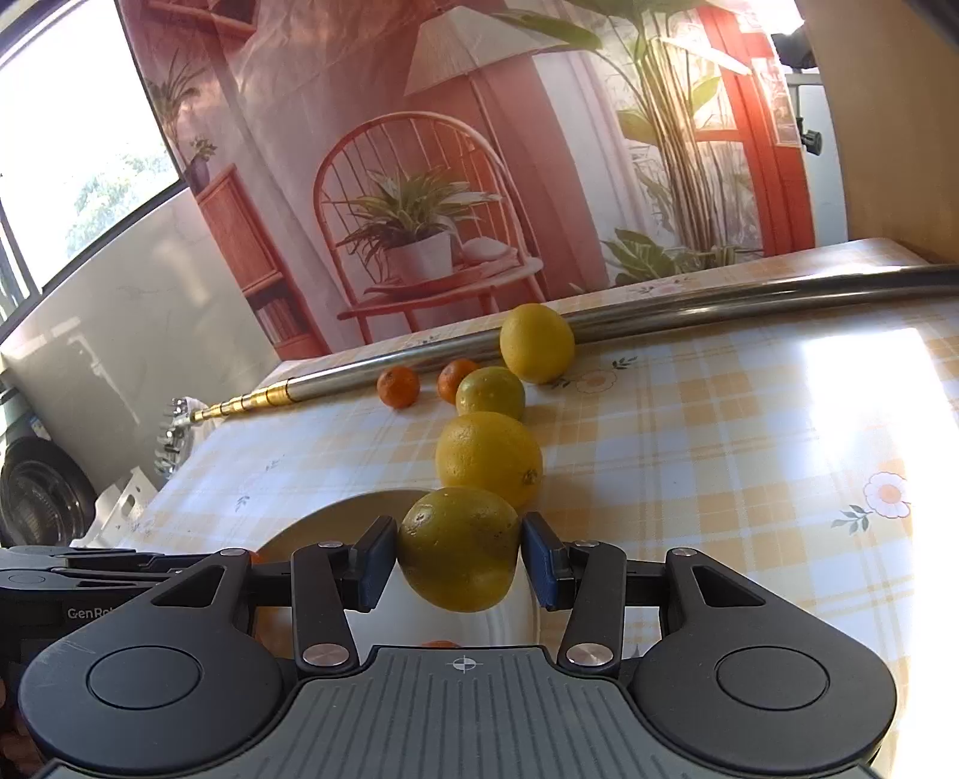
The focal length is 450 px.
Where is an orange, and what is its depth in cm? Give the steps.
Pixel: (397, 385)
Edges: (377, 391), (419, 383)
Span in pixels = sqrt((419 - 377)^2 + (391 - 383)^2) = 43 px
True span: about 3.7 cm
Depth = focal length * true span / span in pixels = 450 * 3.7 / 43 = 38.7 cm
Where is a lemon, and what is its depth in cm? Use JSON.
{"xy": [457, 542], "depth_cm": 12.3}
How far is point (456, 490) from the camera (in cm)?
13.6
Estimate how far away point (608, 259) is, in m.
0.70
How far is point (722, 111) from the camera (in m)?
0.46
